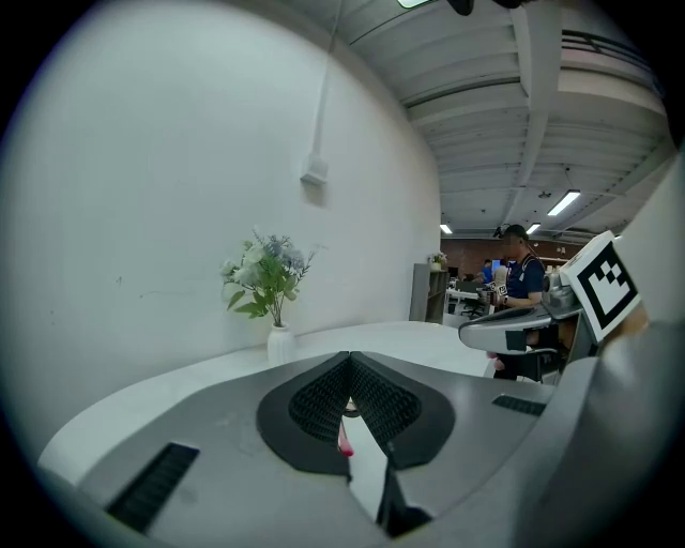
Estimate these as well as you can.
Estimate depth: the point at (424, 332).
About 59.4 cm.
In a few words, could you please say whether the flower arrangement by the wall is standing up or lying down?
Standing upright
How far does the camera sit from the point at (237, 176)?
About 34.3 cm.
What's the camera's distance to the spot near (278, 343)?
About 30.1 cm.
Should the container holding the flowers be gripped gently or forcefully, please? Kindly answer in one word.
Gently
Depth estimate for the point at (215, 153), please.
About 29.0 cm.
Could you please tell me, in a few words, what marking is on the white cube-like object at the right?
A black-and-white square marker pattern
